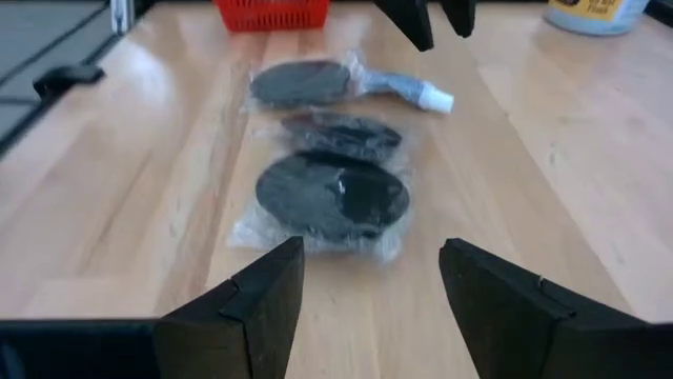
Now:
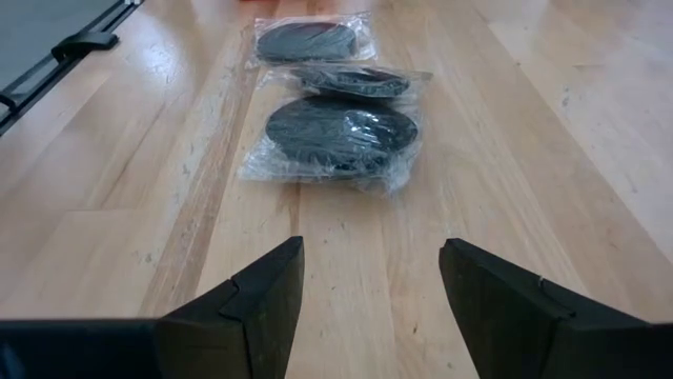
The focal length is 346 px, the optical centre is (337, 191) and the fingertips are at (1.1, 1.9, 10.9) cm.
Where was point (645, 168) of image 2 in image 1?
[630, 237]
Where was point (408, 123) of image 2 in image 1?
[400, 189]
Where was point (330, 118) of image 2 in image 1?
[321, 179]
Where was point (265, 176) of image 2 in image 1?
[253, 244]
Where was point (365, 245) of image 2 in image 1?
[356, 323]
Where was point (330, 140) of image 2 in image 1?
[321, 207]
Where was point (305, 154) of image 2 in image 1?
[295, 219]
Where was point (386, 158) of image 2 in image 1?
[378, 229]
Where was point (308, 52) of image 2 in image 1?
[301, 96]
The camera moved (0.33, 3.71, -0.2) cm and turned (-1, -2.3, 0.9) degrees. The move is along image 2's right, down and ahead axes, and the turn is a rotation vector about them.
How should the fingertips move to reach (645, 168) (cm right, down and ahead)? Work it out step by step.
Match in image 1: (630, 237)
Lens distortion: small
With the camera's turn undone = (630, 237) rotated by (1, 2.3, -0.9) degrees = (655, 228)
Parallax in y = 228 - 168 = 60 px
Pixels from centre = 228 - 191 = 37 px
Depth = (focal length * move down - pixels from centre * move ahead) / parallax = (346 * 3.71 - 37 * (-0.2)) / 60 = (1283.66 - (-7.4)) / 60 = 1291.06 / 60 = 21.5 cm
Right of the camera ~ 19.4 cm
Down from the camera ~ -1.5 cm
From the fingertips = (right, down, depth) - fingertips = (19.4, -1.5, 21.5) - (1.1, 1.9, 10.9) = (18.3, -3.4, 10.6) cm
Would closing now pinch that exact spot? no
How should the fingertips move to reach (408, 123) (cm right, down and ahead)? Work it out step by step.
Match in image 1: (400, 189)
Lens distortion: small
With the camera's turn undone = (400, 189) rotated by (1, 2.3, -0.9) degrees = (414, 182)
Parallax in y = 182 - 123 = 59 px
Pixels from centre = 182 - 191 = -9 px
Depth = (focal length * move down - pixels from centre * move ahead) / parallax = (346 * 3.71 - (-9) * (-0.2)) / 59 = (1283.66 - 1.8) / 59 = 1281.86 / 59 = 21.7 cm
Right of the camera = (x - centre x) * depth / focal length = (408 - 337) * 21.7 / 346 = 4.5 cm
Down from the camera = (y - centre y) * depth / focal length = (123 - 191) * 21.7 / 346 = -4.3 cm
From the fingertips = (right, down, depth) - fingertips = (4.5, -4.3, 21.7) - (1.1, 1.9, 10.9) = (3.4, -6.2, 10.8) cm
Would closing now pinch that exact spot? no
